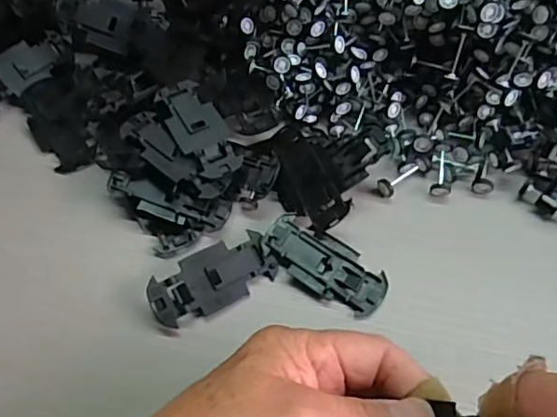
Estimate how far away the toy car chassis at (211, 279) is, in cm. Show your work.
Opposite edges: (153, 316), (274, 257)
Actual size ≈ 6.6 cm
Size in pixels = √((274 - 153)² + (316 - 257)²) = 135 px
Focal length ≈ 570 px
Distance from the camera = focal length × actual size / size in pixels = 570 × 6.6 / 135 = 27.9 cm
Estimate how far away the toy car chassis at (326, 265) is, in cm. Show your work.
Opposite edges: (268, 229), (381, 304)
Actual size ≈ 6.8 cm
Size in pixels = √((381 - 268)² + (304 - 229)²) = 136 px
Distance from the camera = focal length × actual size / size in pixels = 570 × 6.8 / 136 = 28.5 cm
